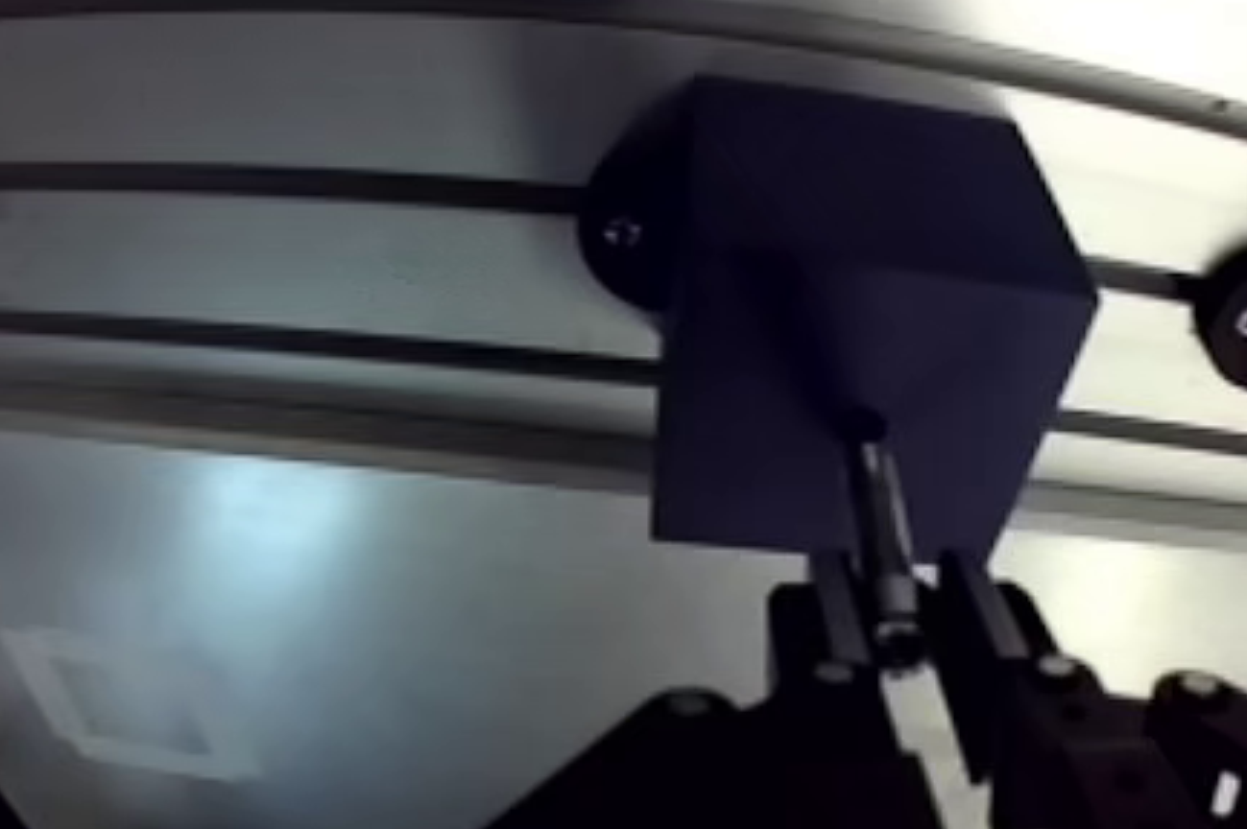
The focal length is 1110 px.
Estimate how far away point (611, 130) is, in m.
0.24
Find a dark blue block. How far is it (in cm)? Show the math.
Pixel: (853, 283)
Edges: (665, 312), (1086, 330)
Size in pixels = √((1086 - 665)² + (330 - 312)²) = 421 px
True size ≈ 7.7 cm
Depth = focal length × true size / size in pixels = 1110 × 7.7 / 421 = 20.3 cm
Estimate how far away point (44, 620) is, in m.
0.36
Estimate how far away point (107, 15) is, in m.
0.21
